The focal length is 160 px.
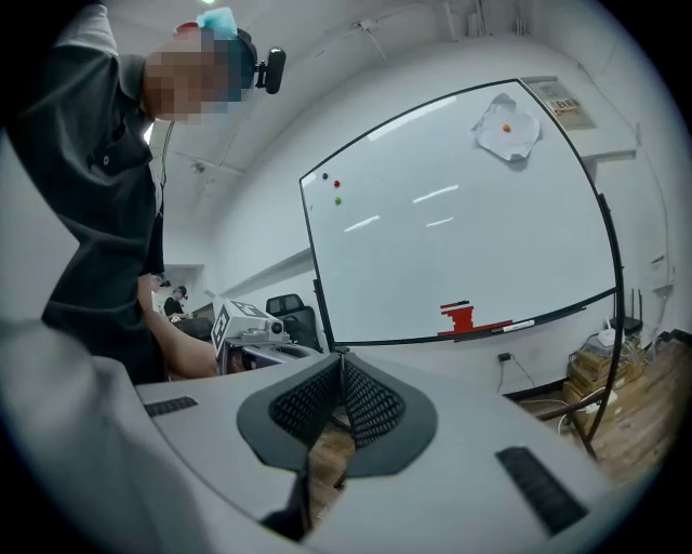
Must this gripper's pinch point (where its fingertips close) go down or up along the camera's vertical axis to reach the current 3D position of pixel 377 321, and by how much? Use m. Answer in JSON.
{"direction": "down", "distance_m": 0.138}

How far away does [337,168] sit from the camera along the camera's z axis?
0.701 m

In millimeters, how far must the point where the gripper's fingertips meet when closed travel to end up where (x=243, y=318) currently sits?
150

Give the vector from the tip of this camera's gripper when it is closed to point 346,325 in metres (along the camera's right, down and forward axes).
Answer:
(0.008, 0.176, 0.607)

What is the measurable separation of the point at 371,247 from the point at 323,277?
0.904 ft

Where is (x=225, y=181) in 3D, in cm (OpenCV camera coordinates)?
(-194.0, -149.1, 206.4)

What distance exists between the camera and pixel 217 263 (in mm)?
2680

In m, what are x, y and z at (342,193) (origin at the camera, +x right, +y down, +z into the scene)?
(-0.019, -0.366, 0.695)

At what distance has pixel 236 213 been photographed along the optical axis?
2.188 metres

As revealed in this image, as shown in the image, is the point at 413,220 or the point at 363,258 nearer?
the point at 413,220

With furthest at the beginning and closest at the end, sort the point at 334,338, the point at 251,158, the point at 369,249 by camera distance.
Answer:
the point at 251,158, the point at 334,338, the point at 369,249

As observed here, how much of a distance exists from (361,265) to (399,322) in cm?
26.9

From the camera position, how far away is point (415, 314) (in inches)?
21.72

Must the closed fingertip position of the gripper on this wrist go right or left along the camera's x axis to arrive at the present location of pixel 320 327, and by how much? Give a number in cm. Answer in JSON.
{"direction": "left", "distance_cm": 23.2}

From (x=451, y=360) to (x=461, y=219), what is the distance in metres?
0.771

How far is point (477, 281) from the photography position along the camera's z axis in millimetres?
441

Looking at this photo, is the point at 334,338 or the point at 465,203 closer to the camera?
the point at 465,203

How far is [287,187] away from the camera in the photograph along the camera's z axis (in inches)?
60.93

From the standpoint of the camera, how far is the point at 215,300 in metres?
2.791

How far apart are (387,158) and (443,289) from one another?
54.8cm

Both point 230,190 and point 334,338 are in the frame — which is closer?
point 334,338

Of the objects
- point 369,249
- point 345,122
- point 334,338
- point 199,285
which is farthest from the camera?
point 199,285

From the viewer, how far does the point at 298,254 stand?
1.497 m

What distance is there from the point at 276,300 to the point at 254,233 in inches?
39.97

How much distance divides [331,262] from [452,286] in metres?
0.501

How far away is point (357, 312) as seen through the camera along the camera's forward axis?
0.681 meters

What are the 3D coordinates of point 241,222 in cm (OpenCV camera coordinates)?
(-151.9, -75.1, 208.3)
